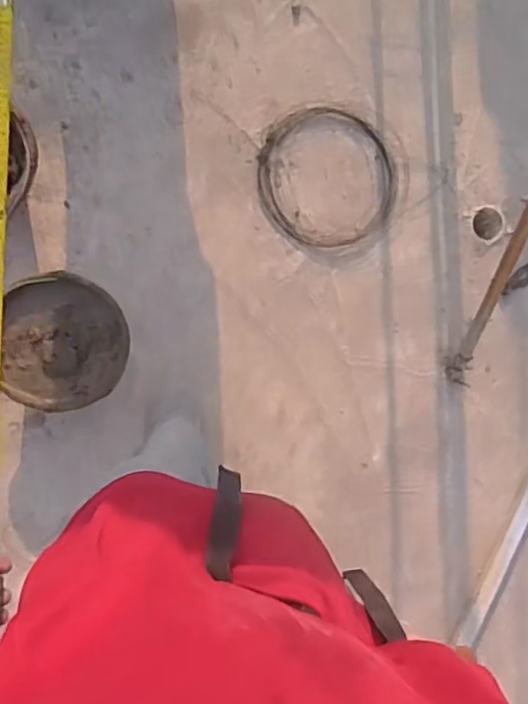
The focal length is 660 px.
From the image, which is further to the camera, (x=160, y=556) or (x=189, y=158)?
(x=189, y=158)

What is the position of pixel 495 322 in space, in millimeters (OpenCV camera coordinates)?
(505, -64, 1447)

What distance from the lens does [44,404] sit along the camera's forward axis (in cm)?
113.9

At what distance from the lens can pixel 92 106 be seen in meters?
1.351

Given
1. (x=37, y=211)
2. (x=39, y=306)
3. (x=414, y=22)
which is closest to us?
(x=39, y=306)

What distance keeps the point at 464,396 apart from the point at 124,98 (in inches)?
37.38

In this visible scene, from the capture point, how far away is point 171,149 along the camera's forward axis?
1.380 metres

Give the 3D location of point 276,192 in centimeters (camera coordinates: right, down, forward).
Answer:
(2.7, -33.2, 139.8)

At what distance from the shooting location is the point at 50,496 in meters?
1.307

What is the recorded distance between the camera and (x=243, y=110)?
1.399 m

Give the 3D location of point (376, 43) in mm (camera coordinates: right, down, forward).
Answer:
(243, -664, 1463)

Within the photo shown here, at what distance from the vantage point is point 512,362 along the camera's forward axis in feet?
4.774

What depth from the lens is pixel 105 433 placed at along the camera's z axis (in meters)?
1.318

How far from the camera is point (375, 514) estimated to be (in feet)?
4.543

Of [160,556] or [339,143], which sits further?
[339,143]

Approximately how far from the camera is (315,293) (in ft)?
4.585

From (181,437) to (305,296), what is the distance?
652 millimetres

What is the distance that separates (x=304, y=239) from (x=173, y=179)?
0.297 m

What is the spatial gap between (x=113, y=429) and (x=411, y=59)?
1014 mm

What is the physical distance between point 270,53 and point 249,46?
4.5 centimetres

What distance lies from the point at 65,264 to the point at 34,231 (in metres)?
0.088

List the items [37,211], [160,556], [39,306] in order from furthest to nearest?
[37,211] → [39,306] → [160,556]
